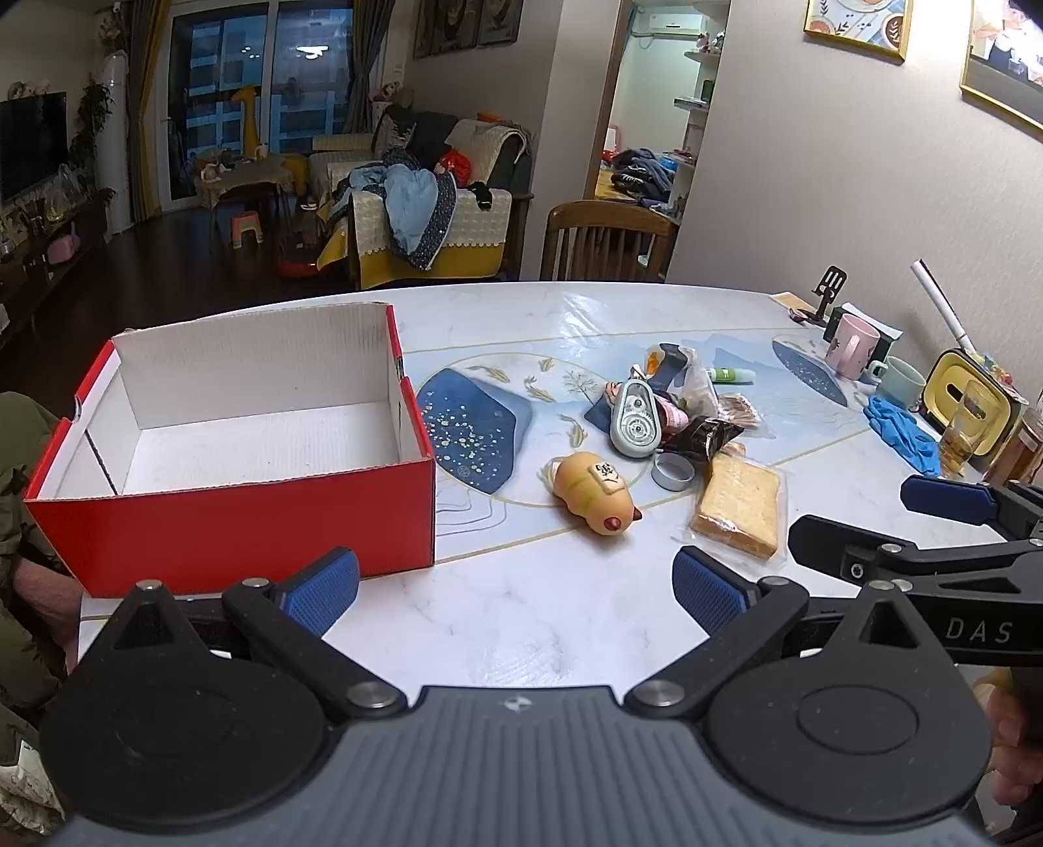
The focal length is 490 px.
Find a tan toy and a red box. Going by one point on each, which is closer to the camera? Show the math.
Tan toy: pixel (594, 494), depth ~ 36.8 cm
Red box: pixel (235, 528), depth ~ 25.2 cm
Depths: 25.2 < 36.8
Closer: red box
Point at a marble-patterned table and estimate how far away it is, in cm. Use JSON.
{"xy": [522, 619], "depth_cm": 31.9}
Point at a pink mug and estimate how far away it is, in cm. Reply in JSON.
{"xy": [852, 347], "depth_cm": 66.4}
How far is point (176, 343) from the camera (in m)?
0.36
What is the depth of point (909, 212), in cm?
71.4
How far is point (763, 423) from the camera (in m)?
0.56
